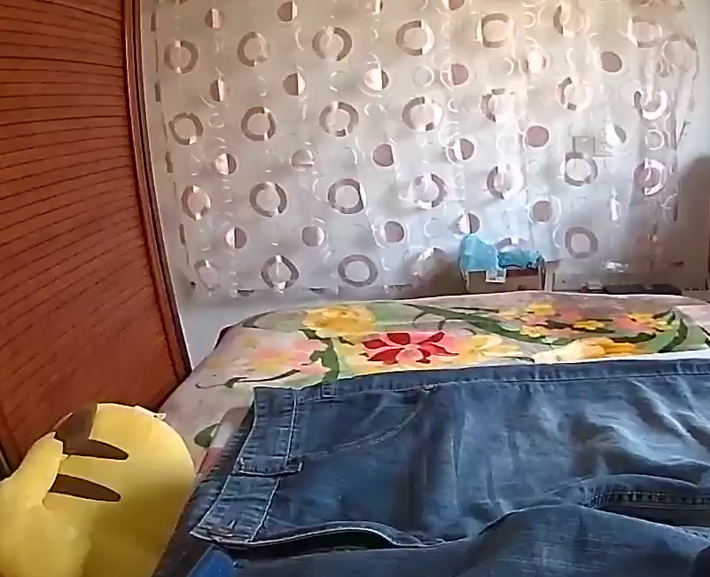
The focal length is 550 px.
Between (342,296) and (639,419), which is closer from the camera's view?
(639,419)

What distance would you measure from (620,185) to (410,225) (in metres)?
0.852

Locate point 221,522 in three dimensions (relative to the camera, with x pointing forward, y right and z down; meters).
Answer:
(0.342, -0.096, 0.153)

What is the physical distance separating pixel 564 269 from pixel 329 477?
6.305 feet

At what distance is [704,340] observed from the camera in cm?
115.9

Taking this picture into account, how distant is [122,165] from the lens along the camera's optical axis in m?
1.156

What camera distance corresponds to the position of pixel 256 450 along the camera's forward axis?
1.434 feet

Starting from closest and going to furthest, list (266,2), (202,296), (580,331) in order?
(580,331), (266,2), (202,296)

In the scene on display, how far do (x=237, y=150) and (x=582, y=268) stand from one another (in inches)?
57.42

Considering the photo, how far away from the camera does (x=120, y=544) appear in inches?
20.97

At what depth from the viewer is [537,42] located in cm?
190.0

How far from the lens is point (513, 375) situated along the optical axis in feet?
1.628

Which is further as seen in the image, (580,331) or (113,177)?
(580,331)

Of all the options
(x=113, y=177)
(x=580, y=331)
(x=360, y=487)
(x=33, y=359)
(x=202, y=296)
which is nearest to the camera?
(x=360, y=487)

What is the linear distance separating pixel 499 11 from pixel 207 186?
1315mm

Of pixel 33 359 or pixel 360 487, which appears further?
pixel 33 359

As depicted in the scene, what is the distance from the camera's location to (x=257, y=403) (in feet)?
1.691

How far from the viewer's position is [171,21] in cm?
196.9

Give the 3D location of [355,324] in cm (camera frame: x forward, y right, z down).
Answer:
(145.7, 0.0, 9.5)

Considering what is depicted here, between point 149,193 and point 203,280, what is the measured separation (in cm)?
105.8

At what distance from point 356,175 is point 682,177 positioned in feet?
4.325

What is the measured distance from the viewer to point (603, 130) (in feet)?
6.393

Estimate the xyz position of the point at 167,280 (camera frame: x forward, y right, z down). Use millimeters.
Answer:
(1356, -480, -36)
